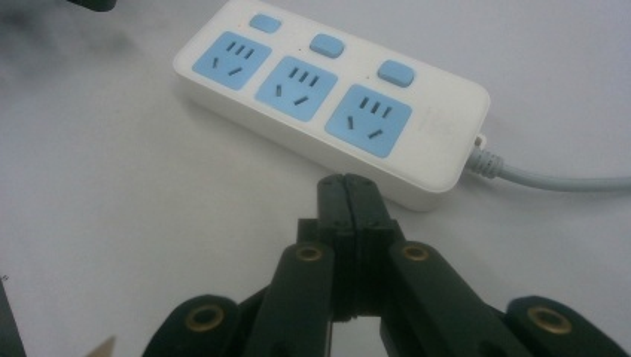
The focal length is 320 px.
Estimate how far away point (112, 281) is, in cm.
16.1
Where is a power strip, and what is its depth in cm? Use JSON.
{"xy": [374, 113], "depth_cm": 16.3}
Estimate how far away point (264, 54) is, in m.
0.181
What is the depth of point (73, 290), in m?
0.160
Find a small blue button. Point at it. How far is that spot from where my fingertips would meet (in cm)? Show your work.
Where the fingertips would meet: pixel (340, 197), depth ≈ 11.2 cm
Small blue button: pixel (395, 72), depth ≈ 17.0 cm
Ahead = object depth - fingertip depth = 17.0 - 11.2 = 5.8 cm
Right of the fingertips ≈ 3.3 cm
Down from the fingertips ≈ -6.3 cm
Total distance = sqrt(ahead^2 + right^2 + down^2) = sqrt(5.8^2 + 3.3^2 + (-6.3)^2) = 9.2 cm
